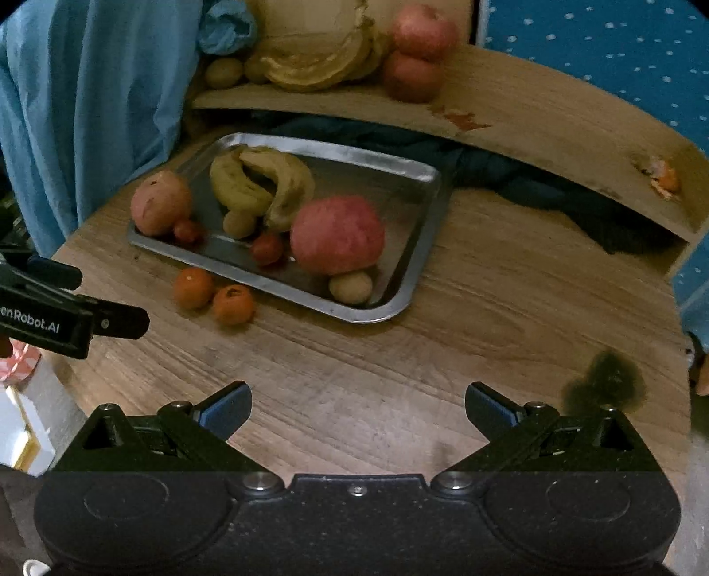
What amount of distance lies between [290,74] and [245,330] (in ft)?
0.971

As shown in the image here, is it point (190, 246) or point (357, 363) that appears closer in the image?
point (357, 363)

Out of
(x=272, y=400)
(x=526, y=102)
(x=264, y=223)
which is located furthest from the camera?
(x=526, y=102)

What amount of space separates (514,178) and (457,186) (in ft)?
0.197

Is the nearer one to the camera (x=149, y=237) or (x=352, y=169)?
(x=149, y=237)

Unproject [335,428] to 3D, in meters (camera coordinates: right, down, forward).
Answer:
(-0.014, 0.071, 0.186)

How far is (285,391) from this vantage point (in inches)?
7.84

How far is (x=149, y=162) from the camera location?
367 mm

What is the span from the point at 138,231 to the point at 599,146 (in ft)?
1.649

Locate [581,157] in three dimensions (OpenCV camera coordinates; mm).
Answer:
(221, -148, 252)

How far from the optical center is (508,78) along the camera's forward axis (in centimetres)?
27.7

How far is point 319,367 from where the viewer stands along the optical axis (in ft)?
0.685

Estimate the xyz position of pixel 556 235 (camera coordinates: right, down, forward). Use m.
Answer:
(0.191, -0.070, 0.278)

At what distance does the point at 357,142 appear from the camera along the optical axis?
32.8cm

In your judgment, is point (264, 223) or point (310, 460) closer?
point (310, 460)

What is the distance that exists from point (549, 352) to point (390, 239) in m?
0.152

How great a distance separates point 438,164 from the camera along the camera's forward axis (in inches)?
11.98

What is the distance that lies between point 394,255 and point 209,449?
21.3 cm

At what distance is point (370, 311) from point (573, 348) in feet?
0.506

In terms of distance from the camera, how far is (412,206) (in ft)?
0.950

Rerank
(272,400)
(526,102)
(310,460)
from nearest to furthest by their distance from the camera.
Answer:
(310,460) → (272,400) → (526,102)

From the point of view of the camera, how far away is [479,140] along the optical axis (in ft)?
0.874

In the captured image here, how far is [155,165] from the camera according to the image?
0.368 metres
